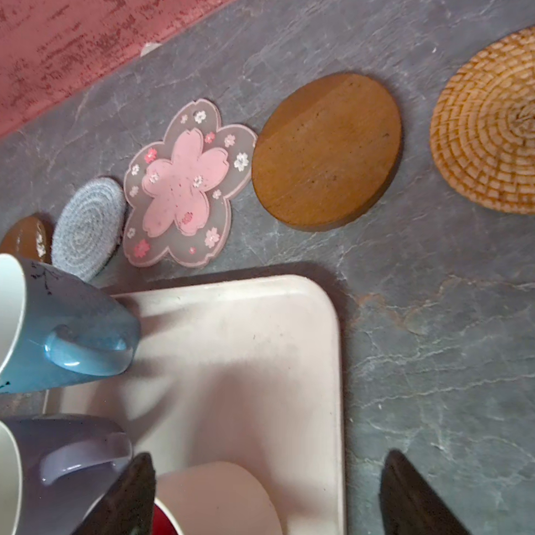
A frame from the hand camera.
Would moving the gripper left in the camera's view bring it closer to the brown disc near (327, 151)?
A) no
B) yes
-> A
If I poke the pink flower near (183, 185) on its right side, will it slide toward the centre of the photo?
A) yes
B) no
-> B
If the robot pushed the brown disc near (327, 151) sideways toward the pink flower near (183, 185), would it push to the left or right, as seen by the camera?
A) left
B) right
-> A
